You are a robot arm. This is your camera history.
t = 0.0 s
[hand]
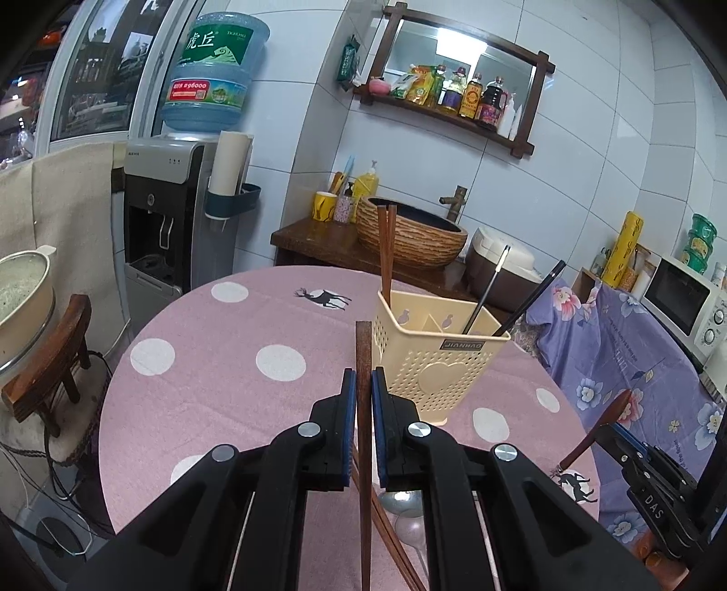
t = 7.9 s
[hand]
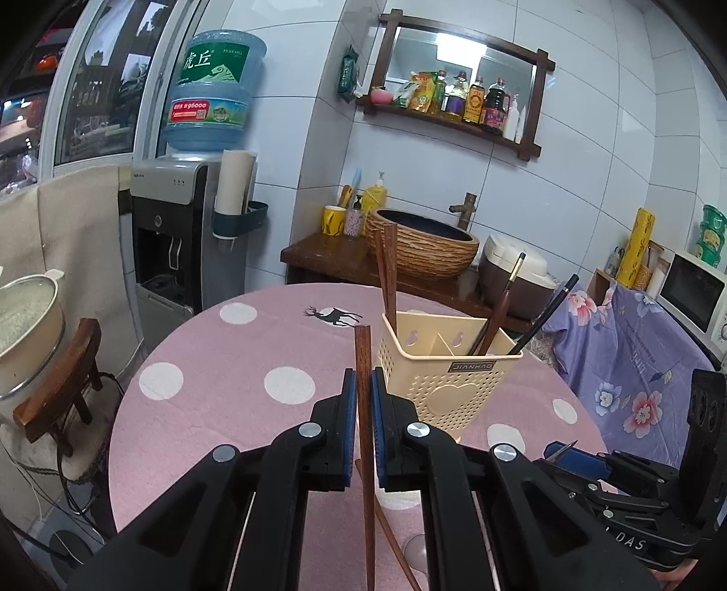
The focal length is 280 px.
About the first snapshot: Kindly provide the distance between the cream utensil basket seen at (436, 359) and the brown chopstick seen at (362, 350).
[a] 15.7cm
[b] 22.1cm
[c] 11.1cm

a

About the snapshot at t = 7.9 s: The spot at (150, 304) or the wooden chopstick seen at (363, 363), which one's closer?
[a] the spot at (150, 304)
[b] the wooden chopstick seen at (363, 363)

b

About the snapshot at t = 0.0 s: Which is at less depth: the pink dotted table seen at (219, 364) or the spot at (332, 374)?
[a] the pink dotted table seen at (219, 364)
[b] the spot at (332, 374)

a

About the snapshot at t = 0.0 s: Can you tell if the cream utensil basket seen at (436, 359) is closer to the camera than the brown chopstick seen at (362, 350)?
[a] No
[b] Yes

a

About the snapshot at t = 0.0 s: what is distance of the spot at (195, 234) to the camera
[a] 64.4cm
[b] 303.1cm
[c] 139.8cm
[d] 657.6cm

a

